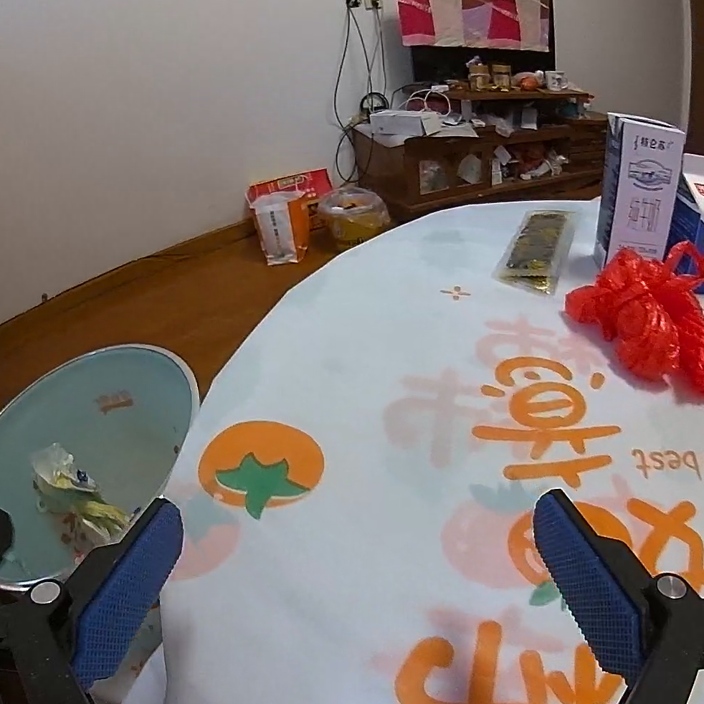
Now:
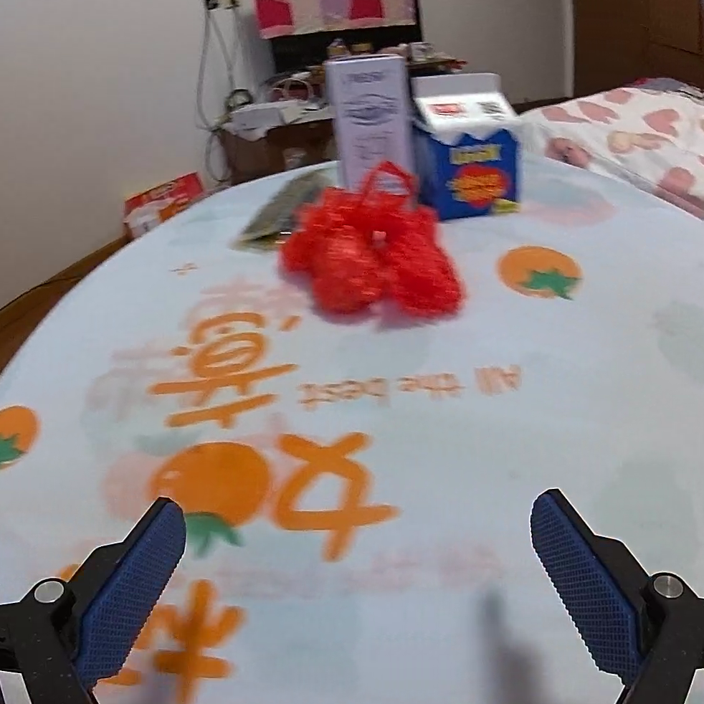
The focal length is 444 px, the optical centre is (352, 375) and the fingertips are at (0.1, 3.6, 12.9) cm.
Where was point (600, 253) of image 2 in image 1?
out of view
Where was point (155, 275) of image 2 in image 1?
[422, 294]
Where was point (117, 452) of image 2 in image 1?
[451, 502]
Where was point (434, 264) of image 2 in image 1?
out of view
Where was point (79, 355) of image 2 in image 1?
[349, 371]
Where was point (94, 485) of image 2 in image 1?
[434, 542]
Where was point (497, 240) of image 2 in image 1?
out of view
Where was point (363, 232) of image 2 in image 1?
[664, 304]
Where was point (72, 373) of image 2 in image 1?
[348, 393]
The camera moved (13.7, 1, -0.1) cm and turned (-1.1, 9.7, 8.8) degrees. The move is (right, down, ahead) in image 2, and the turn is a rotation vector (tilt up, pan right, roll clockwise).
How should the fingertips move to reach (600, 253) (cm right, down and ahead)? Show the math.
In image 1: out of view, so can't triangulate
Estimated depth ~ 26.1 cm
Right of the camera ~ 16.9 cm
Down from the camera ~ -8.3 cm
From the fingertips = (right, down, depth) - fingertips = (16.9, -8.3, 26.1) - (0.1, 3.6, 12.9) = (16.8, -11.9, 13.2) cm
Would the fingertips close on that exact spot? no
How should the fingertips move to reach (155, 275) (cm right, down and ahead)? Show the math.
In image 1: (422, 294)
Lens distortion: too large to triangulate
Estimated depth ~ 31.2 cm
Right of the camera ~ -15.1 cm
Down from the camera ~ -7.7 cm
From the fingertips = (right, down, depth) - fingertips = (-15.1, -7.7, 31.2) - (0.1, 3.6, 12.9) = (-15.2, -11.3, 18.3) cm
Would the fingertips close on that exact spot? no
